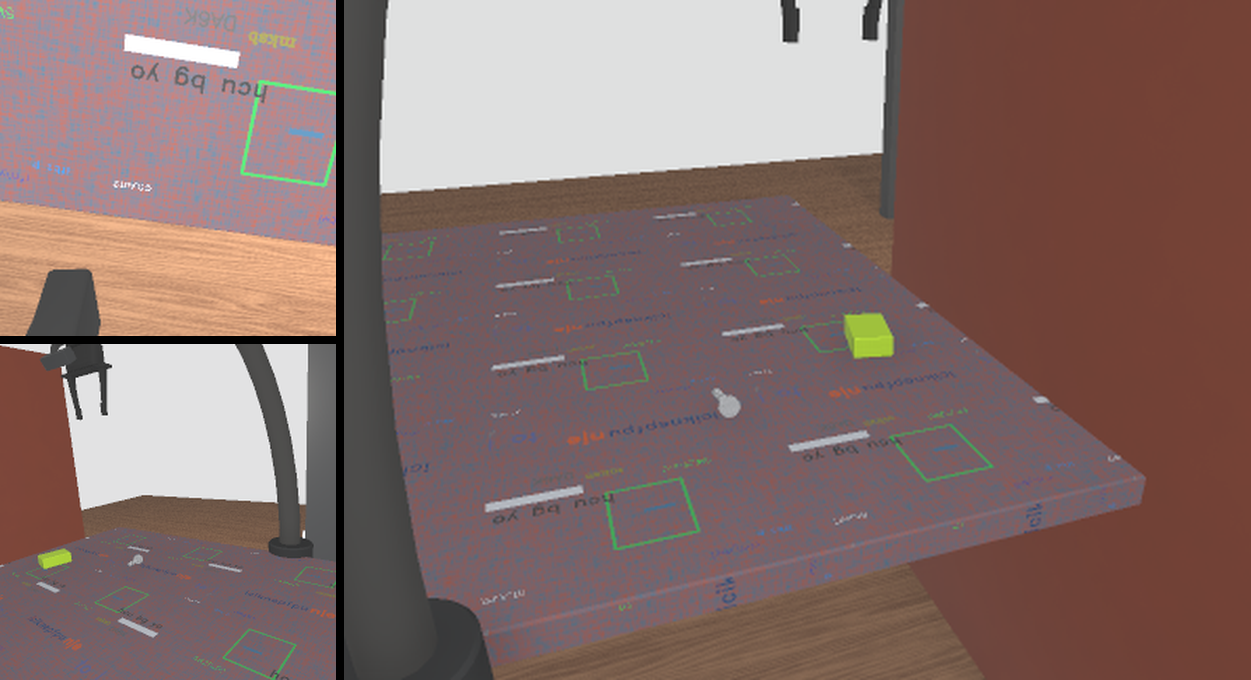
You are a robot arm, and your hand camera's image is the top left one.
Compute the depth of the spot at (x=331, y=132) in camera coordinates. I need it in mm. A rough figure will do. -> 438 mm.
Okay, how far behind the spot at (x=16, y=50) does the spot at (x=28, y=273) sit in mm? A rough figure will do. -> 1117 mm.
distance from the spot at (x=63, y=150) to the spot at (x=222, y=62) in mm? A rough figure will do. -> 124 mm.
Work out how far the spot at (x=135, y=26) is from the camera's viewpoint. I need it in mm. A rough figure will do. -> 415 mm.
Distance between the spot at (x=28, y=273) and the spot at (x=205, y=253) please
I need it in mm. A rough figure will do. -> 415 mm.
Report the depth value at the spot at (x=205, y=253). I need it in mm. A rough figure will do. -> 1482 mm.
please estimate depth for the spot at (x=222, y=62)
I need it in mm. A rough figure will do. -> 421 mm.
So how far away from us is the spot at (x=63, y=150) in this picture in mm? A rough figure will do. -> 460 mm.
